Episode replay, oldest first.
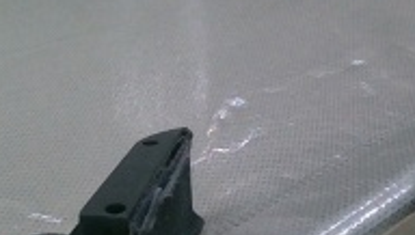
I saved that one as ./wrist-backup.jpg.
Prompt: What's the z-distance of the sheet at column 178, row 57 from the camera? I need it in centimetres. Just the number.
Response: 23.1

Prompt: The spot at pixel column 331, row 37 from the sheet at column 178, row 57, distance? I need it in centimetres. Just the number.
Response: 7.7

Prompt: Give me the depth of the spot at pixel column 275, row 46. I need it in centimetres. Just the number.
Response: 23.1

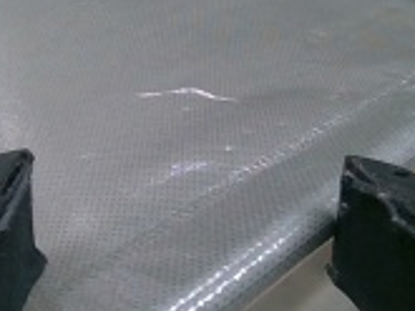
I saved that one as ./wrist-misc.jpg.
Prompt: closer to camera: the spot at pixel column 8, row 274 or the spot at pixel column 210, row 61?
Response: spot at pixel column 8, row 274

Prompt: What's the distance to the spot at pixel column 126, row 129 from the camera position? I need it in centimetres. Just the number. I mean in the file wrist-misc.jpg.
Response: 18.3

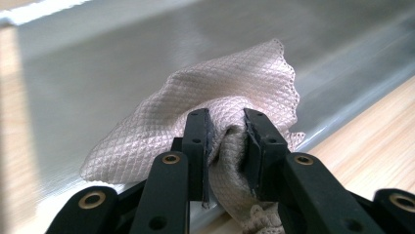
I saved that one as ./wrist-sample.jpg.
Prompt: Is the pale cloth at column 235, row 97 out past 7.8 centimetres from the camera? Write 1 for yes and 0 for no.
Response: 1

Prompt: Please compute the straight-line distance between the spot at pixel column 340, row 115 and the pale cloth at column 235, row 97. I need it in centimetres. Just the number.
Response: 6.3

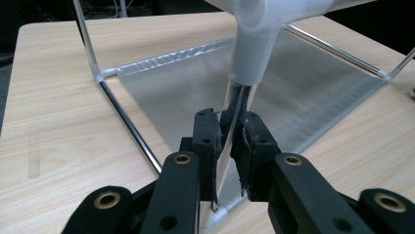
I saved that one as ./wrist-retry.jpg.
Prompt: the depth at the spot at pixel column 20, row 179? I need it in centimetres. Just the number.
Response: 20.5

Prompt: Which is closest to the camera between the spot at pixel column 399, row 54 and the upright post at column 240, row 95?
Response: upright post at column 240, row 95

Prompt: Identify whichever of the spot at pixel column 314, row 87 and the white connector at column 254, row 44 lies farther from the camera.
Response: spot at pixel column 314, row 87

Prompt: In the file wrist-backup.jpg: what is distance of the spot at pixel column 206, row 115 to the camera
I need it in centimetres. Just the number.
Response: 19.2

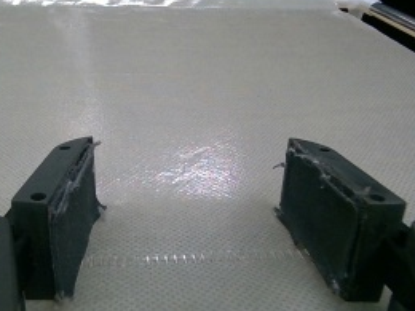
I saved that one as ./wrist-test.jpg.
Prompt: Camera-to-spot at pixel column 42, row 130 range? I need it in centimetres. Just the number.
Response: 17.6

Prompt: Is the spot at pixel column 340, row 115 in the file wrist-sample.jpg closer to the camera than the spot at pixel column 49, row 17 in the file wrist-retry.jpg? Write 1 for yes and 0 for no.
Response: 1

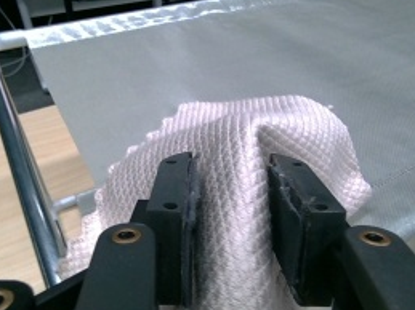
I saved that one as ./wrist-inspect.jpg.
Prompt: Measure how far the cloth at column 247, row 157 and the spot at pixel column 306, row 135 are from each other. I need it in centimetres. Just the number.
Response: 3.8

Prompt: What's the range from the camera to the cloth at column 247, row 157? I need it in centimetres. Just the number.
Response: 11.5

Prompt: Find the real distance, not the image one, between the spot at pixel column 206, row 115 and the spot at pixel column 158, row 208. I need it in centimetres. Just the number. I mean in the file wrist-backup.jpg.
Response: 11.3

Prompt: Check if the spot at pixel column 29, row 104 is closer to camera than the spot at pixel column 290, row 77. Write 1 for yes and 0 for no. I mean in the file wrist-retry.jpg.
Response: 1

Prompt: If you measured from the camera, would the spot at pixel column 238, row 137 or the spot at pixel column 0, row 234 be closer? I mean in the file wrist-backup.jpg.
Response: spot at pixel column 0, row 234

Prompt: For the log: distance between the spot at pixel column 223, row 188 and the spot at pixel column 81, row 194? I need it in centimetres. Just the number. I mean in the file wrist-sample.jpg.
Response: 5.4

